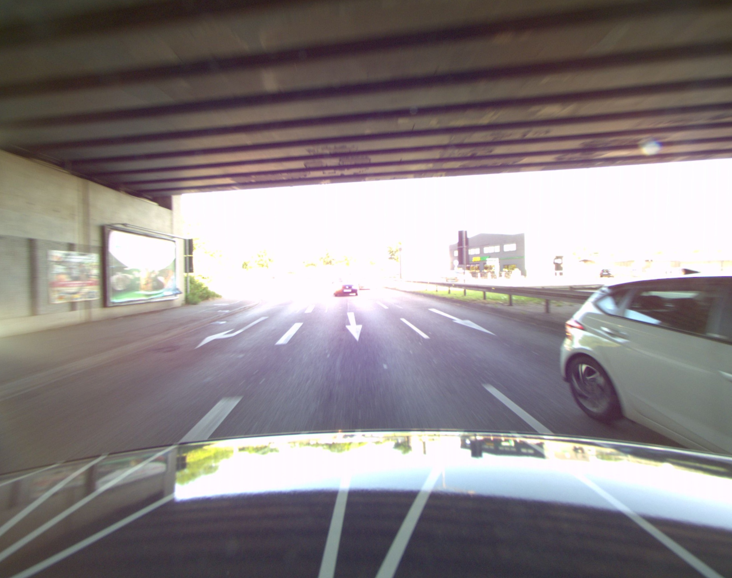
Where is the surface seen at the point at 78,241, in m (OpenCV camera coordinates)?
(-8.77, -1.46, 8.99)

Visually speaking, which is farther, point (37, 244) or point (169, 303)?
point (169, 303)

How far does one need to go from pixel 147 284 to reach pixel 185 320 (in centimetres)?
268

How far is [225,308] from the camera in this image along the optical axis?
46.8 feet

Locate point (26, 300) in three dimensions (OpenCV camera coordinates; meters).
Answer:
(-8.65, 0.29, 7.53)

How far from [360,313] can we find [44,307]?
9561mm

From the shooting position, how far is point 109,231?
9862mm

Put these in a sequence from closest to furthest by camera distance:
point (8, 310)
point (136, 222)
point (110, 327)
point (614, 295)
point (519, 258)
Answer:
point (614, 295), point (8, 310), point (110, 327), point (136, 222), point (519, 258)

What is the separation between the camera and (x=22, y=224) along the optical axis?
7.41 meters

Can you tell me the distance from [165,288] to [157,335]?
566cm

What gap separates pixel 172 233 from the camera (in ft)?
44.4

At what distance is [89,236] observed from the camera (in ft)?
30.6

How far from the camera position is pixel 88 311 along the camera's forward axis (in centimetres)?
930

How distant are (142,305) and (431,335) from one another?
10831 mm

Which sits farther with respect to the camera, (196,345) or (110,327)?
(110,327)

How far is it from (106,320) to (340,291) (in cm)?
1260

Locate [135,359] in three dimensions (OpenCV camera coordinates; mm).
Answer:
(-4927, 1507, 6417)

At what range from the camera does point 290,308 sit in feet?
50.8

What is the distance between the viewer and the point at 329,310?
45.9ft

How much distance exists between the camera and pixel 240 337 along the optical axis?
8485mm

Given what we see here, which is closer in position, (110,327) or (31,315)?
(31,315)

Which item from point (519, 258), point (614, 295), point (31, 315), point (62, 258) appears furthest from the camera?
point (519, 258)

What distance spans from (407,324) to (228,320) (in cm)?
723
